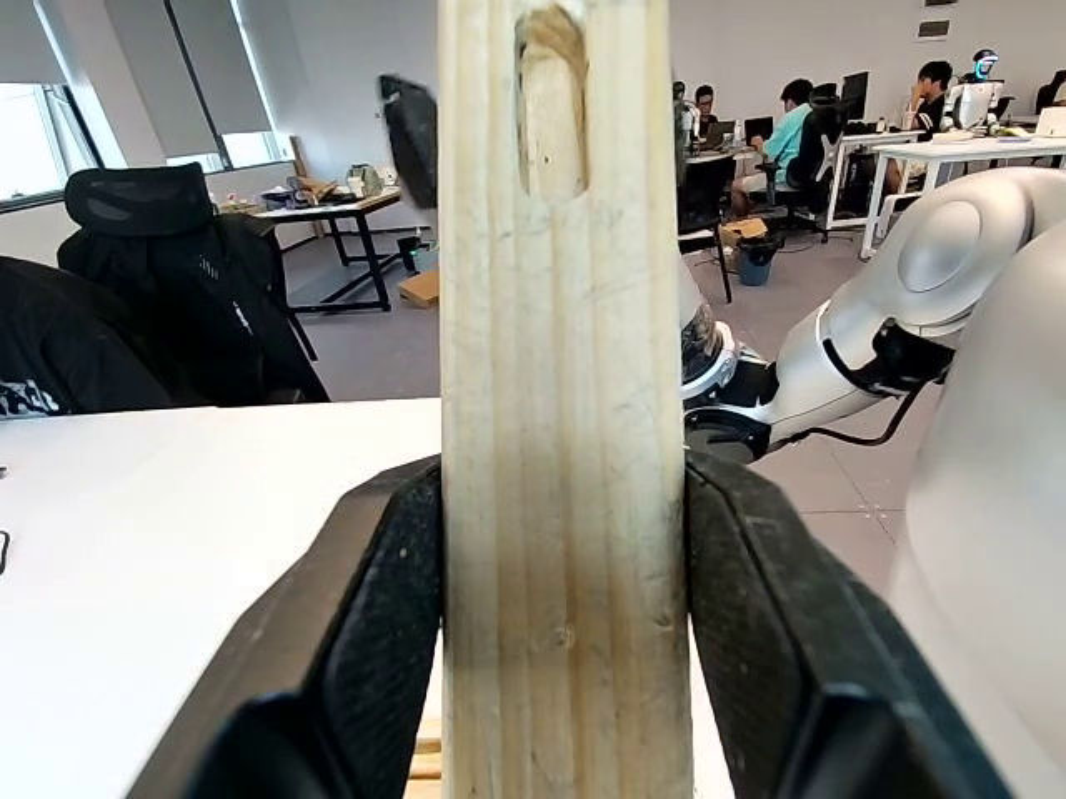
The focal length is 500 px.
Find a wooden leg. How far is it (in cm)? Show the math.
Pixel: (568, 706)
Endpoints: (443, 400), (676, 398)
Span in the image = sqrt((676 - 443)^2 + (400 - 398)^2) = 233 px
Physical span ≈ 3.9 cm
Distance = focal length * physical span / span in the image = 500 * 3.9 / 233 = 8.4 cm
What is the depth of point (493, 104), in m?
0.087
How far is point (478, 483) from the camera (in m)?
0.084
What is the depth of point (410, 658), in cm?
6.9
